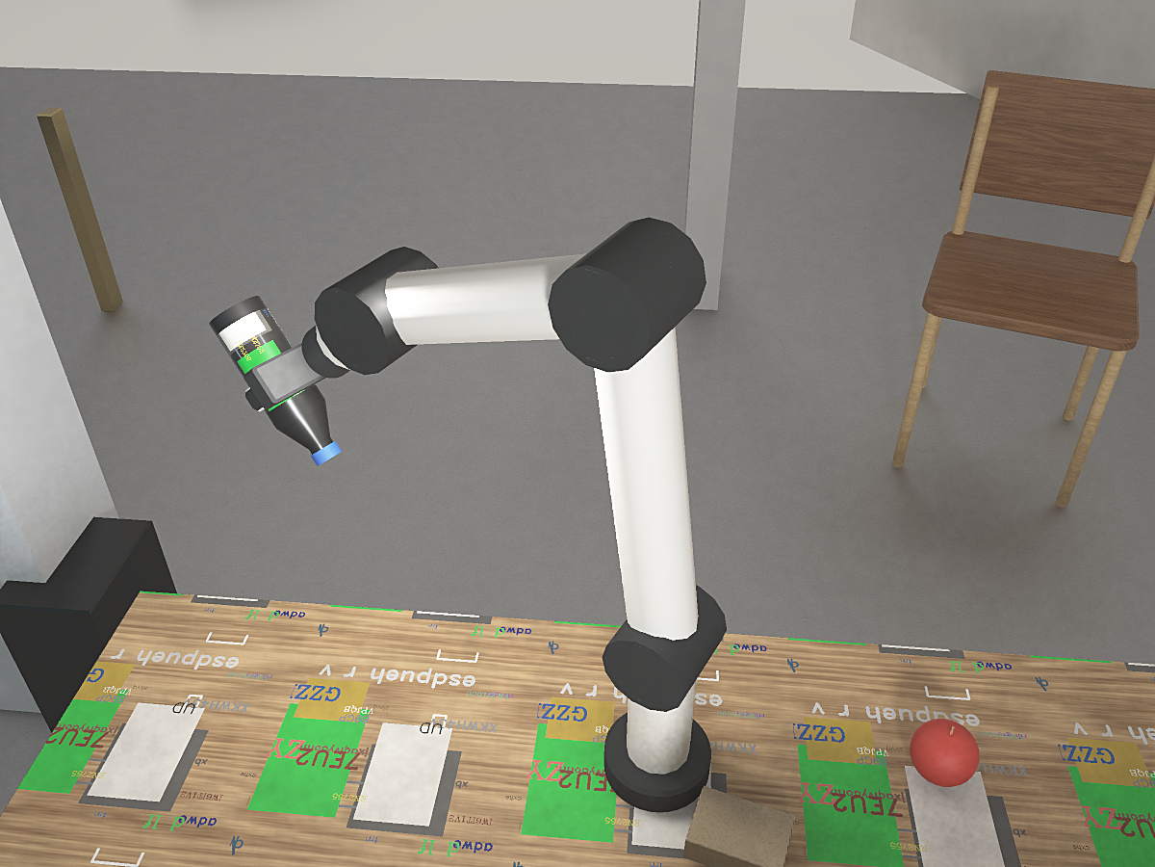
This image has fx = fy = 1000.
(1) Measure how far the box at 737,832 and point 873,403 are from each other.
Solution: 190.9 centimeters.
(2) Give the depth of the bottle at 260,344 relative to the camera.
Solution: 101.5 centimeters.
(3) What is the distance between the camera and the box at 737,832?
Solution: 95.7 centimeters.
